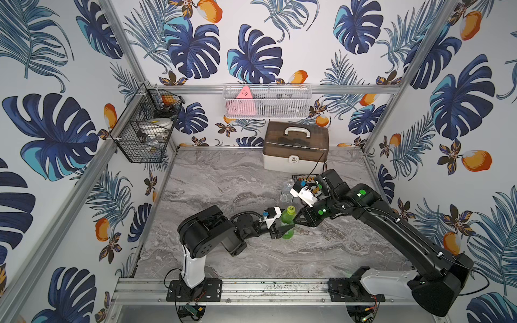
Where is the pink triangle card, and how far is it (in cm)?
(244, 104), 92.0 cm
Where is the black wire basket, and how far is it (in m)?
(142, 133), 0.841 m
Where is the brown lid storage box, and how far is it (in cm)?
(287, 147), 96.8 cm
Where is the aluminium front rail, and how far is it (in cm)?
(276, 290), 77.2 cm
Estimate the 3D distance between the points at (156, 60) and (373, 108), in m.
1.074
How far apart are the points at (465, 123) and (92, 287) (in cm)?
133.2
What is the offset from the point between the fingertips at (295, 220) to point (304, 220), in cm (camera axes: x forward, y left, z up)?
-1.1, -2.8, 0.3
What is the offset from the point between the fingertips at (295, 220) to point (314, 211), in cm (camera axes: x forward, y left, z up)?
-8.9, -4.4, 4.8
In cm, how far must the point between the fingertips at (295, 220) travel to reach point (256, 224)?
15.0
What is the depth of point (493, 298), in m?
0.569
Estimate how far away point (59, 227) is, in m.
0.509
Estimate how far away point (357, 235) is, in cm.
90.0
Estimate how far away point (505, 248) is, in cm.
54.3
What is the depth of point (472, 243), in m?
0.629
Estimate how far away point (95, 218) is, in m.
0.673
